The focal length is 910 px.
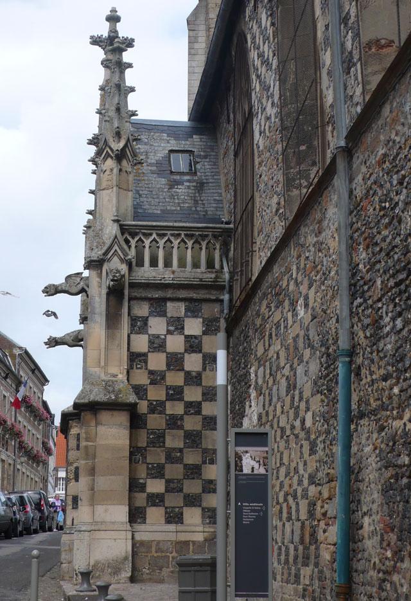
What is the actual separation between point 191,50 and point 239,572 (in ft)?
68.2

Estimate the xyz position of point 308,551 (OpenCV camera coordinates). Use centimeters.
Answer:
(108, 262, 957)

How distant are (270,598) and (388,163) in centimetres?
375

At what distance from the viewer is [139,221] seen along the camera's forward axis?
57.1ft

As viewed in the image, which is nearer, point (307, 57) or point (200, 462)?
point (307, 57)

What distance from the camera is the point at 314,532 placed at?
938cm

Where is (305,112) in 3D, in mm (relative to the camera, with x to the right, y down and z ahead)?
(1208, -2277, 11062)

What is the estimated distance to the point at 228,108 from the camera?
61.3ft

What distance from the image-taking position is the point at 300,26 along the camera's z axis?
11.5 m

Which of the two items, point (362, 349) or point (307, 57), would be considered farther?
point (307, 57)

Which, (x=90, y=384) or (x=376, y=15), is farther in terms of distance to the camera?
(x=90, y=384)

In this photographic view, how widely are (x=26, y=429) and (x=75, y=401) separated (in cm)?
5362

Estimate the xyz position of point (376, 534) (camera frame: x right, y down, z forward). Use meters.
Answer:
(1.37, 1.88, 7.34)

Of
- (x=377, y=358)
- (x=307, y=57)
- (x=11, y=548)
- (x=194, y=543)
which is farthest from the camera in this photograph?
(x=11, y=548)

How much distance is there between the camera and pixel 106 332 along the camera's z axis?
16094 millimetres

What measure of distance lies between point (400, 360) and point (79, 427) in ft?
38.0

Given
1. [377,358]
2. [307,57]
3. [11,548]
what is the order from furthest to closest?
[11,548] > [307,57] > [377,358]

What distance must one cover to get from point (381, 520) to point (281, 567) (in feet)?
13.1

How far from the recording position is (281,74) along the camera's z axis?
40.8 ft

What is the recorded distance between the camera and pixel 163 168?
19516 millimetres

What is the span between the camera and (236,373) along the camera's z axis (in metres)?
15.3

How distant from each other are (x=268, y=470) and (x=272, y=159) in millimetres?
5991

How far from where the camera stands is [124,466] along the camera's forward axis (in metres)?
15.4
